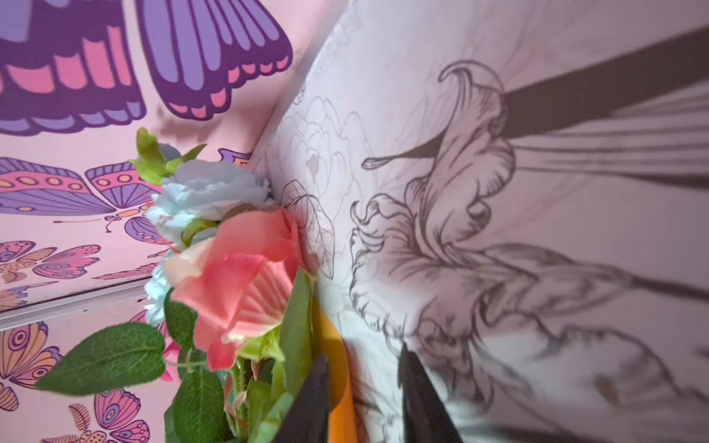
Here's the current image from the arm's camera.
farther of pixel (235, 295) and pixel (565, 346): pixel (235, 295)
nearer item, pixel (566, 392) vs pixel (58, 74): pixel (566, 392)
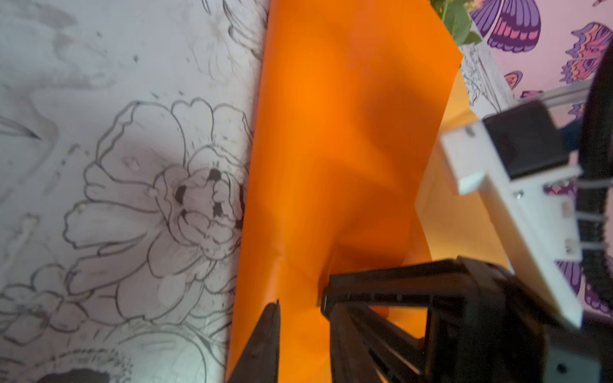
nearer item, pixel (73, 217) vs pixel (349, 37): pixel (73, 217)
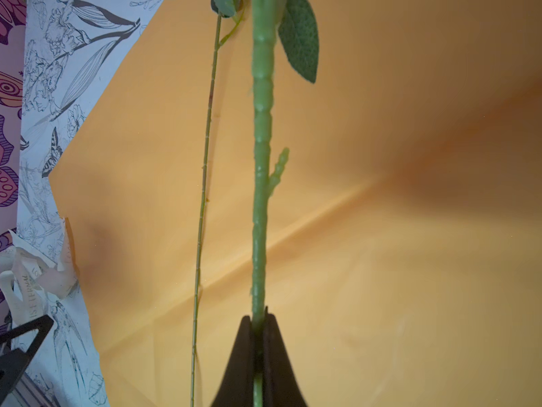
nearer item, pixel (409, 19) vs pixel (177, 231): pixel (409, 19)
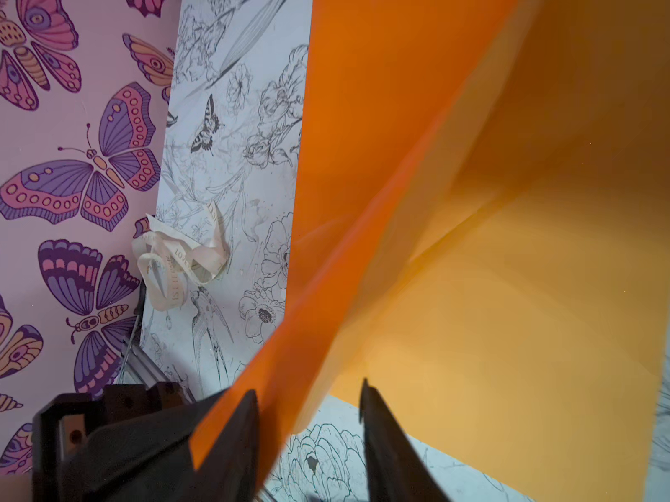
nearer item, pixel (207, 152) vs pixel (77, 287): pixel (207, 152)
